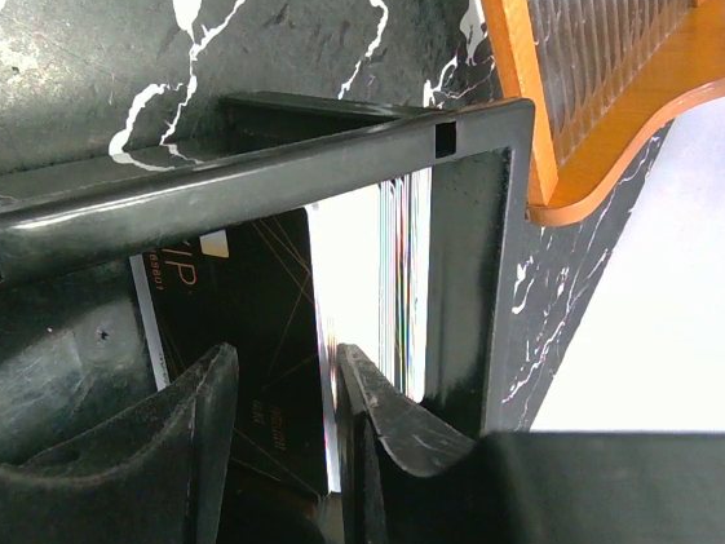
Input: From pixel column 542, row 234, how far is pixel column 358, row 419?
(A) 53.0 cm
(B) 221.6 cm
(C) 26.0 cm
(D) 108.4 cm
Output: C
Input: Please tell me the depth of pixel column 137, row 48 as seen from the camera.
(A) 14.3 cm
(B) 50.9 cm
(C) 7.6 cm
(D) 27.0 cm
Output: A
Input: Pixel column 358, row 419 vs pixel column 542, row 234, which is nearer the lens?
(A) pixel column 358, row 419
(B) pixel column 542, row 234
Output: A
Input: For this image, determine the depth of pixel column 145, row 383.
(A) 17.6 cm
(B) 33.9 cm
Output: A
